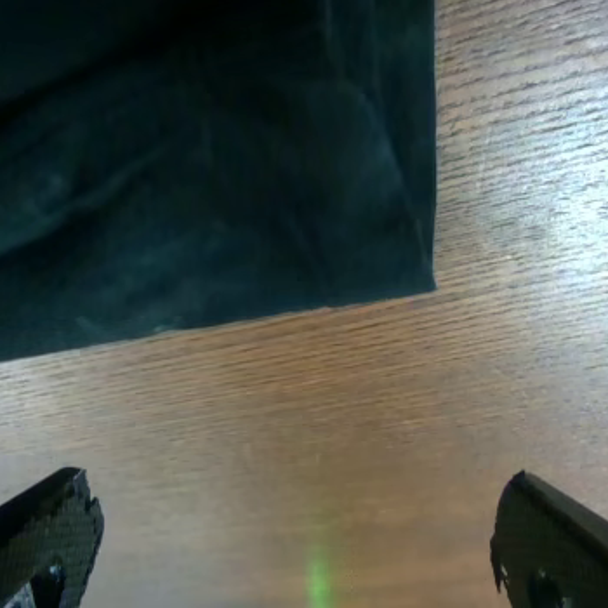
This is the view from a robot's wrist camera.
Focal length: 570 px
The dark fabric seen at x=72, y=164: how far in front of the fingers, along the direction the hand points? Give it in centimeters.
Something like 3.8 cm.

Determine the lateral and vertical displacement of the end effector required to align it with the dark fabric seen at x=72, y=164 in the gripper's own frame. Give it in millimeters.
Move the gripper 44 mm left and 48 mm up.

